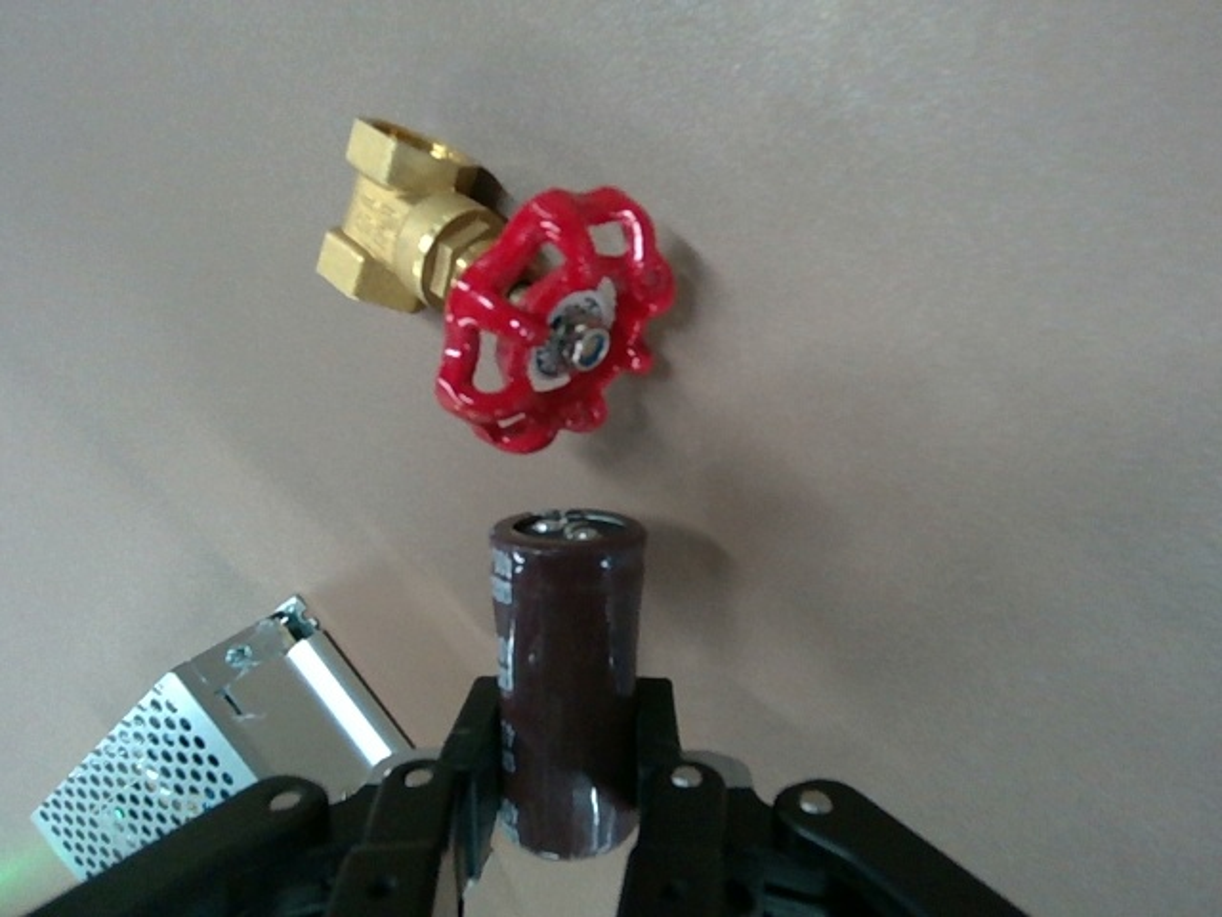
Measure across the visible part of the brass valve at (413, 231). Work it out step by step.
Physical span: about 3.7 cm
Edges: (393, 308), (437, 142)
Span in pixels = sqrt((437 - 393)^2 + (308 - 142)^2) = 172 px
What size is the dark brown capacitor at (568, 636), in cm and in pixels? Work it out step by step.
Physical span: about 6.6 cm
Edges: (568, 511), (568, 858)
Span in pixels = 858 - 511 = 347 px
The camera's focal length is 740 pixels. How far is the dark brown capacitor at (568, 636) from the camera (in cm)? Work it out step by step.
Depth = focal length * physical span / span in pixels = 740 * 6.6 / 347 = 14.1 cm
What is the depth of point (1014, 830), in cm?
15.8
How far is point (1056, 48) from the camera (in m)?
0.12
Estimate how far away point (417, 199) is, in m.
0.14
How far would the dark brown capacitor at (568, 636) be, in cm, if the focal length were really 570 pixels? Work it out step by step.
Depth = focal length * physical span / span in pixels = 570 * 6.6 / 347 = 10.8 cm
